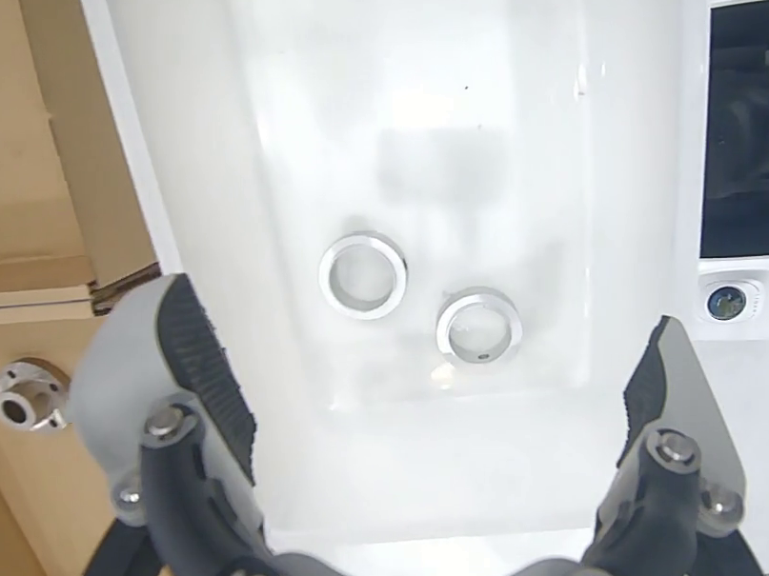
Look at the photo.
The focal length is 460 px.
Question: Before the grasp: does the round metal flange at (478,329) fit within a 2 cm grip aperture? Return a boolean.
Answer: False

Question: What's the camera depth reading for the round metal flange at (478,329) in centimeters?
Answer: 26.9 cm.

